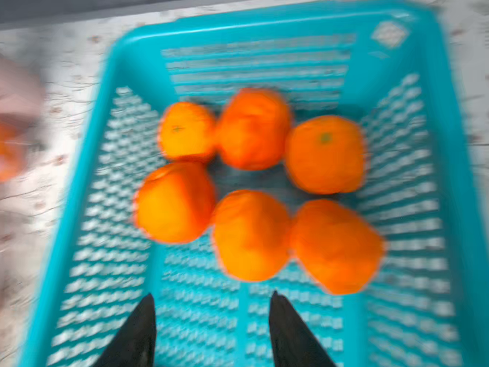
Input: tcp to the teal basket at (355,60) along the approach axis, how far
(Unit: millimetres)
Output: About 174 millimetres.
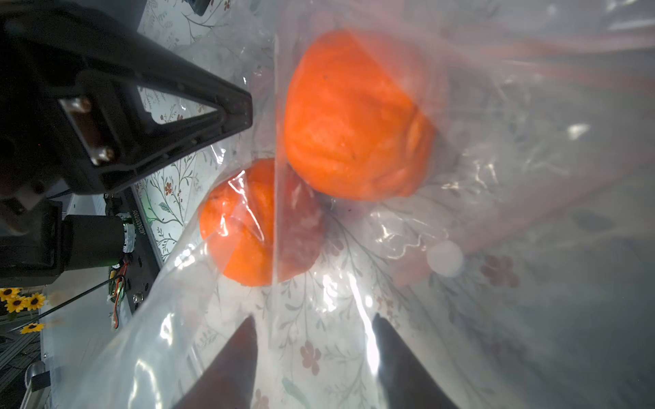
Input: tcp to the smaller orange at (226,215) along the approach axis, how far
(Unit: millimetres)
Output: About 50 millimetres.
